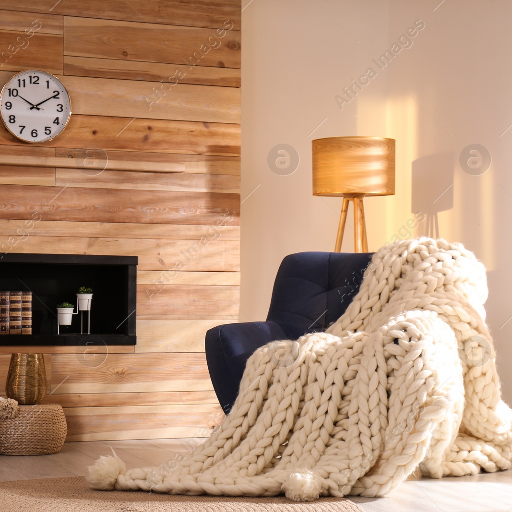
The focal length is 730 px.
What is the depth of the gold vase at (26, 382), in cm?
320.7
